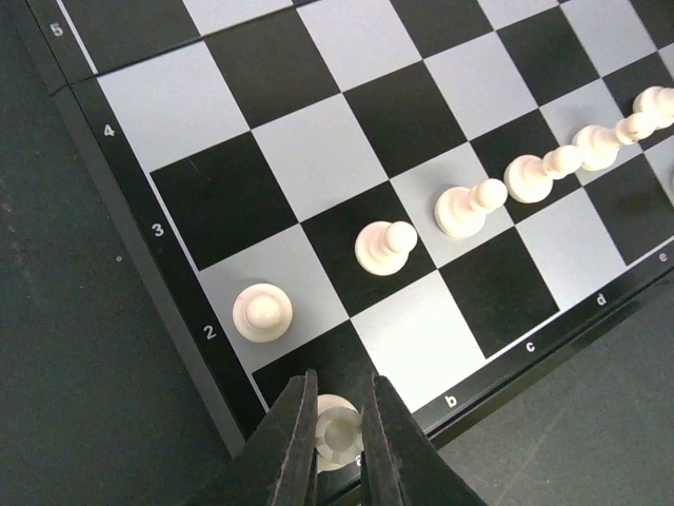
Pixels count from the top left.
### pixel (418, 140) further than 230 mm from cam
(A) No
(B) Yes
(A)

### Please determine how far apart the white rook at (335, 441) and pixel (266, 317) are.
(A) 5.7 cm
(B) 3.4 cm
(B)

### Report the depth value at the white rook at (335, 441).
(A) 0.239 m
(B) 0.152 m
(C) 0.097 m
(C)

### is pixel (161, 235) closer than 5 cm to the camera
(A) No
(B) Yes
(A)

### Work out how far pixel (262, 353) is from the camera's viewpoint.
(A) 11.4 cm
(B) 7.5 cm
(A)

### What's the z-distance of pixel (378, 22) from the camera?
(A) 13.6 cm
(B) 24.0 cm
(A)

